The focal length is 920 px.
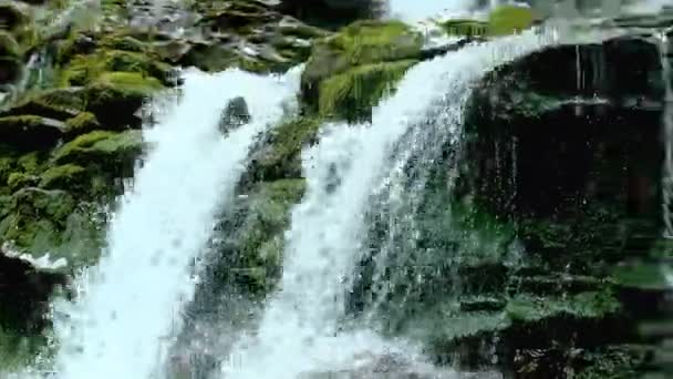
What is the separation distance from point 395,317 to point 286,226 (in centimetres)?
116

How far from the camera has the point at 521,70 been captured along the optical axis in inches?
215

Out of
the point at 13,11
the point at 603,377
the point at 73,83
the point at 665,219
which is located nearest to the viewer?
the point at 665,219

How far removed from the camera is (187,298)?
6863 millimetres

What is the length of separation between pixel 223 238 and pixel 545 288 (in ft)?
8.43

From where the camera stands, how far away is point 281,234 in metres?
6.48

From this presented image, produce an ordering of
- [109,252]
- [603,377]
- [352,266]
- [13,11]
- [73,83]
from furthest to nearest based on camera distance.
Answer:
[13,11] → [73,83] → [109,252] → [352,266] → [603,377]

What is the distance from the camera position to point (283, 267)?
6383 mm

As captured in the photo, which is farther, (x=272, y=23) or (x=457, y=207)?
(x=272, y=23)

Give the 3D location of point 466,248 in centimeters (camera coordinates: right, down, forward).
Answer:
(79, 36, 562)

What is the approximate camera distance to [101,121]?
8.34 metres

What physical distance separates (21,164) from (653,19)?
7653 mm

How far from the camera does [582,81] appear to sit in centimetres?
525

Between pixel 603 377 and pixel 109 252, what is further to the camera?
pixel 109 252

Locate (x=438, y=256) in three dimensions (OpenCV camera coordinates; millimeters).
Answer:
(636, 416, 5730)

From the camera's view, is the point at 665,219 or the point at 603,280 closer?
the point at 665,219

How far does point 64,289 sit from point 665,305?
6.79 m

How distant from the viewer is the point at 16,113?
8602mm

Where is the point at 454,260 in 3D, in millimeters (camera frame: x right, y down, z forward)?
(722, 437, 5656)

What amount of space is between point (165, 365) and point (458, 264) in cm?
217

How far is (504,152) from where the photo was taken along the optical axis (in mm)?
5582

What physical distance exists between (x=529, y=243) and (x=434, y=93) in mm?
1334

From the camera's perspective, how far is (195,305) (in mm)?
6750
